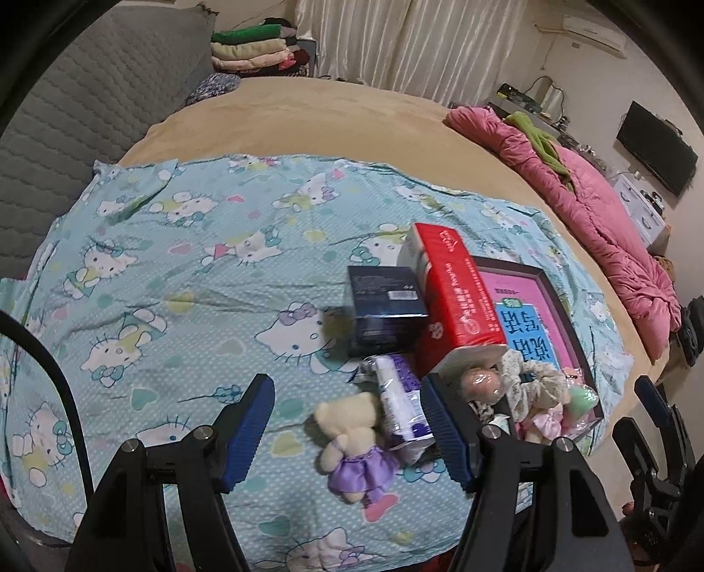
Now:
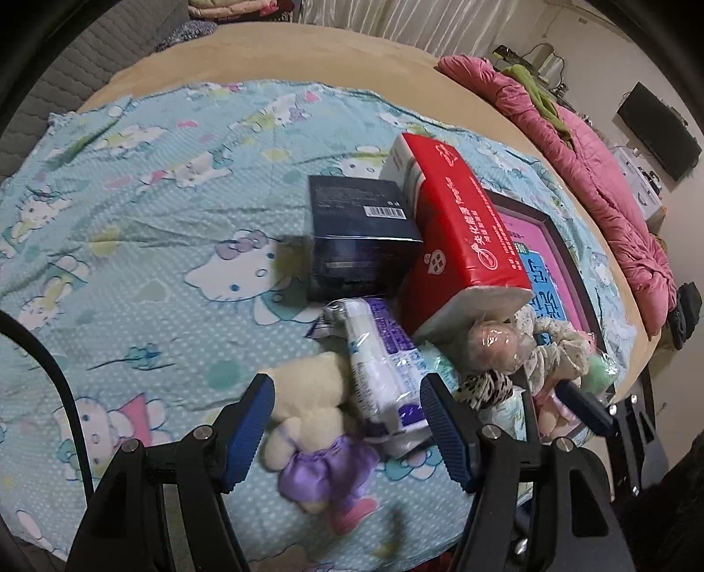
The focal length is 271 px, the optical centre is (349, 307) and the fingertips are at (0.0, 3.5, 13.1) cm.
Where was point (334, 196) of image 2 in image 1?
[367, 284]
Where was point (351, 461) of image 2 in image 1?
[380, 463]
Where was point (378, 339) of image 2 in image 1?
[399, 383]
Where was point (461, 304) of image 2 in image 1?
[453, 359]
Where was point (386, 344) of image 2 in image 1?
[404, 386]
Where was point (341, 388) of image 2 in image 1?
[374, 416]
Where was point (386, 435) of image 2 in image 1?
[403, 442]
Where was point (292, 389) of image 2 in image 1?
[340, 415]
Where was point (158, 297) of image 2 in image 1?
[237, 351]
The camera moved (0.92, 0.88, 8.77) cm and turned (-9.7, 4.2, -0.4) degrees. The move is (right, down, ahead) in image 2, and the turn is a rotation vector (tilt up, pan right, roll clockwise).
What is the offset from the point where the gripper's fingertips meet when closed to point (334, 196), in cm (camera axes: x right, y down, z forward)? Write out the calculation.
Same point in image 1: (367, 284)
Lens distortion: too large to triangulate
Depth ≈ 18.0 cm
Right of the camera ≈ -1.1 cm
Down from the camera ≈ -7.9 cm
Offset = (right, down, depth) - fingertips = (-1.1, -7.9, 18.0) - (0.0, 3.5, 13.1) = (-1.1, -11.4, 4.9) cm
Between the fingers? no
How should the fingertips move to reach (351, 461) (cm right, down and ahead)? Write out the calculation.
Same point in image 1: (380, 463)
Lens distortion: too large to triangulate
Depth ≈ 14.1 cm
Right of the camera ≈ 0.1 cm
Down from the camera ≈ 9.1 cm
Offset = (right, down, depth) - fingertips = (0.1, 9.1, 14.1) - (0.0, 3.5, 13.1) = (0.1, 5.6, 1.0) cm
Between the fingers? no
